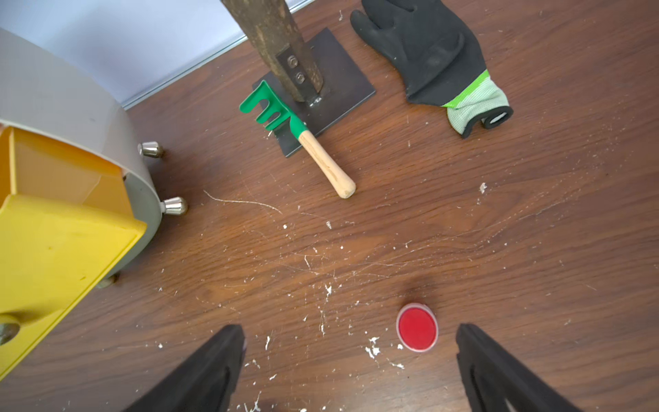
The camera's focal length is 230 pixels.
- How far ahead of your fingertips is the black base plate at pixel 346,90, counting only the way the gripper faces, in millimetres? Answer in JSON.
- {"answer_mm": 286}
